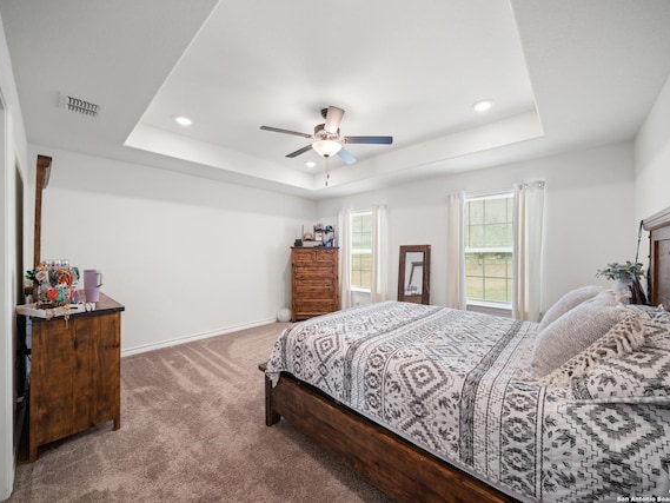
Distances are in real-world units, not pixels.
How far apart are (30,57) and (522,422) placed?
122 inches

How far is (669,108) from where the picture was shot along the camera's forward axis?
5.52 feet

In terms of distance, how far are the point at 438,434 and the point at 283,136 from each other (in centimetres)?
319

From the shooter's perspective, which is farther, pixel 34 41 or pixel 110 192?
pixel 110 192

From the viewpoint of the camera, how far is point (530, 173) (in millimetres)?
3223

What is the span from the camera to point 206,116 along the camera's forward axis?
9.27 ft

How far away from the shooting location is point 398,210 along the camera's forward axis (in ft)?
14.5

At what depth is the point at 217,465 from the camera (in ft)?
5.38

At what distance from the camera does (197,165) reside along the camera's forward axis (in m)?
3.53

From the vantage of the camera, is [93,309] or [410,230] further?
[410,230]

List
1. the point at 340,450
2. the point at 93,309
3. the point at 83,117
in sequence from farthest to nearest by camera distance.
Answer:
the point at 83,117
the point at 93,309
the point at 340,450

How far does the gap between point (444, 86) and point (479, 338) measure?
2.00 meters

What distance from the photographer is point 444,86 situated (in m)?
2.28

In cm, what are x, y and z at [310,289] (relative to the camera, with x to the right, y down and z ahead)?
(-42, 65, 479)

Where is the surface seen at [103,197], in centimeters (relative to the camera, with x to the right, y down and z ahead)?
(-268, -63, 327)

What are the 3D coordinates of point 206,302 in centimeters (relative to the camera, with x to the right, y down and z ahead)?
(-186, 73, 408)

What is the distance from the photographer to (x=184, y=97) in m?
2.50

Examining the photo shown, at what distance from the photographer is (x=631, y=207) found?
8.71 ft

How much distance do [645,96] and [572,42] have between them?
101cm

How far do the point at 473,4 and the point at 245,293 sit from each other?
14.0 feet

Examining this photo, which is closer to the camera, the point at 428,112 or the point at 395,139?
the point at 428,112

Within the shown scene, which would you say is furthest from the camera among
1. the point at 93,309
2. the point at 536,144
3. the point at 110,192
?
the point at 110,192

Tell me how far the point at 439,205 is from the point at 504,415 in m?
3.31
